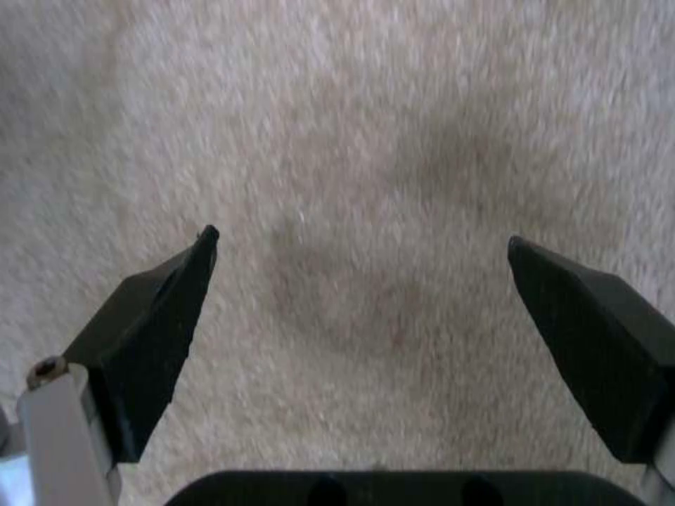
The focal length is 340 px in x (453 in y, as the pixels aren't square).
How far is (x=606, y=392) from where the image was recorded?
0.081 m

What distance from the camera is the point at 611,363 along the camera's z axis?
79 millimetres

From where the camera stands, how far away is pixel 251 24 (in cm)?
16.2

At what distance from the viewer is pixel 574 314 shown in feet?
0.295

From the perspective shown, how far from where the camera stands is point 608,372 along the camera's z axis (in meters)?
0.079

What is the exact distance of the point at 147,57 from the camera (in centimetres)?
17.2

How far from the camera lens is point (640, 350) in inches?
2.80

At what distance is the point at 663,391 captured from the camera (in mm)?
67
